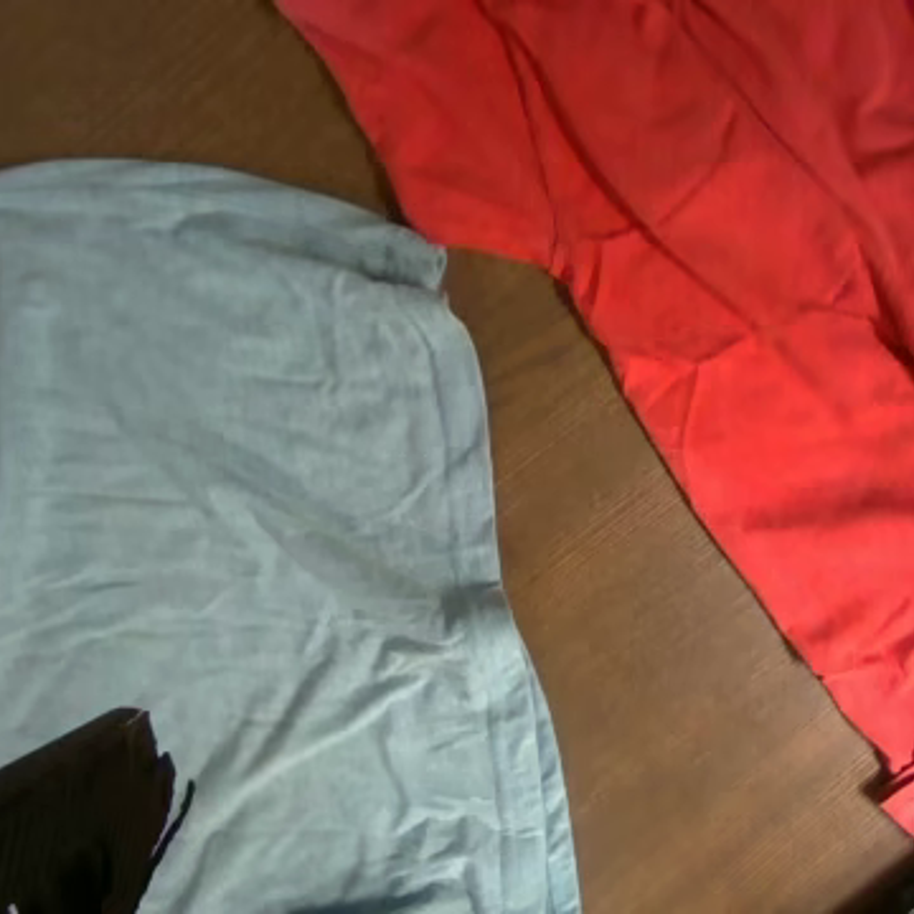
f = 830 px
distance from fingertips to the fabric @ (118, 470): 337 millimeters
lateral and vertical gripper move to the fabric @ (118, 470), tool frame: left 193 millimeters; down 90 millimeters
